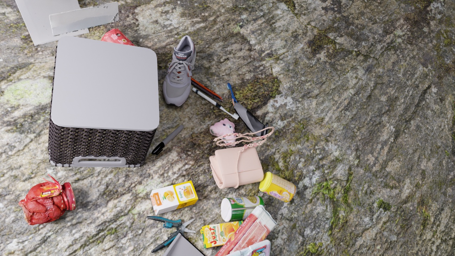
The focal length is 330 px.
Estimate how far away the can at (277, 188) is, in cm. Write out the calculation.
Edges: (262, 180), (294, 195)
True size: about 11.4 cm
Size in the image = sqrt((294 - 262)^2 + (195 - 180)^2) = 35 px
Distance = focal length * true size / size in the image = 330 * 11.4 / 35 = 107.5 cm
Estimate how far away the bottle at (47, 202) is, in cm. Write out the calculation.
Edges: (23, 214), (71, 186)
True size: about 12.8 cm
Size in the image = sqrt((71 - 23)^2 + (214 - 186)^2) = 56 px
Distance = focal length * true size / size in the image = 330 * 12.8 / 56 = 75.4 cm
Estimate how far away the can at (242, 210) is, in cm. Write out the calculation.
Edges: (220, 208), (264, 204)
True size: about 13.0 cm
Size in the image = sqrt((264 - 220)^2 + (208 - 204)^2) = 44 px
Distance = focal length * true size / size in the image = 330 * 13.0 / 44 = 97.5 cm
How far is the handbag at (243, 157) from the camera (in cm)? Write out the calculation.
Edges: (273, 127), (219, 188)
True size: about 23.9 cm
Size in the image = sqrt((273 - 219)^2 + (188 - 127)^2) = 81 px
Distance = focal length * true size / size in the image = 330 * 23.9 / 81 = 97.4 cm
